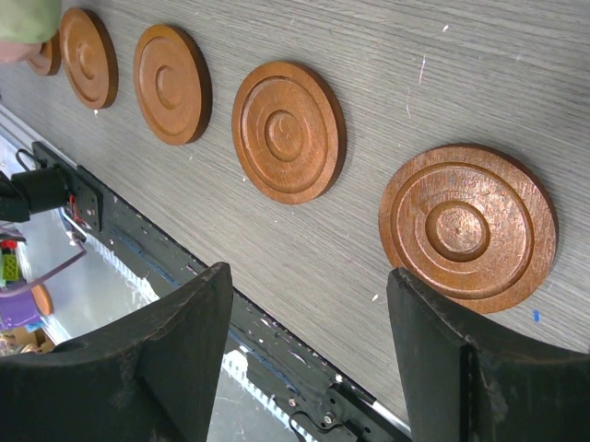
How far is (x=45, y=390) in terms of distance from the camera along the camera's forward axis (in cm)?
5.0

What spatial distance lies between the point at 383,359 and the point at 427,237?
0.420ft

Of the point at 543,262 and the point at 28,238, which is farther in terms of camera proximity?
the point at 28,238

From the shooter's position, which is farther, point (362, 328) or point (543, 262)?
point (362, 328)

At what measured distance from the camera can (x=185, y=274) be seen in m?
0.49

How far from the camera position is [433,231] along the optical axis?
0.26 m

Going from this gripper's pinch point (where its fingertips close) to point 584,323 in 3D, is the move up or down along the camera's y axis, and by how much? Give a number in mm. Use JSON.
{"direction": "down", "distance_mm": 40}

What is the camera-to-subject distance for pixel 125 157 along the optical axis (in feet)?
1.64

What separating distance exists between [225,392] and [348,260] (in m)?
0.31

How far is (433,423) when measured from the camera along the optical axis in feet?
0.29

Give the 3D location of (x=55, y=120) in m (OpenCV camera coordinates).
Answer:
(-0.351, -0.148, 0.604)

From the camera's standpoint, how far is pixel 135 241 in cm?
55.3

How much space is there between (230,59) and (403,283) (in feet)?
0.92

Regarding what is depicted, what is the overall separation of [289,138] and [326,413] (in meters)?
0.26

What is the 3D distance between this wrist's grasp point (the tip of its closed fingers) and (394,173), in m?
0.15

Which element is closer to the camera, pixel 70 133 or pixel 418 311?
pixel 418 311

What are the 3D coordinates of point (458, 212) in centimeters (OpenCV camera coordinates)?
(10.1, -0.5, 24.0)

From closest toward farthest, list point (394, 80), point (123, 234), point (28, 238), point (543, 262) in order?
point (543, 262), point (394, 80), point (123, 234), point (28, 238)

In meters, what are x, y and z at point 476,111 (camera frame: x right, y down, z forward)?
(0.104, -0.063, 0.224)

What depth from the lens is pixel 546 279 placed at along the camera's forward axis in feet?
0.74

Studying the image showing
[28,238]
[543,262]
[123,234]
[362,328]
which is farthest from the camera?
[28,238]

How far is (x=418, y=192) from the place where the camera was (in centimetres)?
25.2

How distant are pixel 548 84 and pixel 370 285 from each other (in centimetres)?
18.3

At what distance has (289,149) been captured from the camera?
317mm

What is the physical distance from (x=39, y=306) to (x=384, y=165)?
96.8 cm

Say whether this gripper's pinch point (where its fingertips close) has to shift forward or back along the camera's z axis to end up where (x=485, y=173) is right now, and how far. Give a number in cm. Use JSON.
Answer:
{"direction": "forward", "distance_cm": 7.2}

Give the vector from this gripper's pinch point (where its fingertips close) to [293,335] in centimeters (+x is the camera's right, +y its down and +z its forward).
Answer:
(-0.6, 9.5, 24.9)
